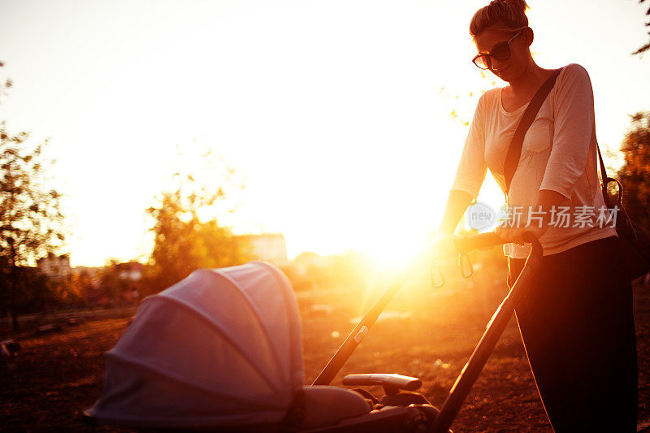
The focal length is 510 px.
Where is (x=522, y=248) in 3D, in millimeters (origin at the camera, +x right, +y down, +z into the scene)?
(965, 159, 2492)

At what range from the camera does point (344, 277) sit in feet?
192

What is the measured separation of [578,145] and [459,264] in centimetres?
85

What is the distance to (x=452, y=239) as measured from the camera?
7.93ft

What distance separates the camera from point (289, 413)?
1.77 metres

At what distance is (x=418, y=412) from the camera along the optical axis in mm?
1949

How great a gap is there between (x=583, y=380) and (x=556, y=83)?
130 cm

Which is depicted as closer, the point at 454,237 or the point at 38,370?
the point at 454,237

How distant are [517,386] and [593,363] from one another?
3.77 meters

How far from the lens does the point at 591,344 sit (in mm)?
2129

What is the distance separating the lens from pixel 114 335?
20.4 meters

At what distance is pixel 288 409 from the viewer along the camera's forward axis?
5.83ft

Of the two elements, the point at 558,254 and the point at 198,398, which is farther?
the point at 558,254

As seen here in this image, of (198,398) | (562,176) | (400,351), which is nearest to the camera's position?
(198,398)

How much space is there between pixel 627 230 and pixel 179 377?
2.04 metres

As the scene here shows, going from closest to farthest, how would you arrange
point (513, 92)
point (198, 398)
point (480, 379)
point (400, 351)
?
point (198, 398) < point (513, 92) < point (480, 379) < point (400, 351)

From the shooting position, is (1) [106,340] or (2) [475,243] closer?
(2) [475,243]

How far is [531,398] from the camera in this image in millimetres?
4973

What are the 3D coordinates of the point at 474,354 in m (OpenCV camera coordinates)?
(0.58, 0.54, 1.98)

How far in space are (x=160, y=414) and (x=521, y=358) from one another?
6.48m

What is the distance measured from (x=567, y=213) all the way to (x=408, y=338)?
364 inches

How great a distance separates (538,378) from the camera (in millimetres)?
2445

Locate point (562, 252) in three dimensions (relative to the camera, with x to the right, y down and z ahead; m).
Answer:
(1.05, 0.16, 2.25)
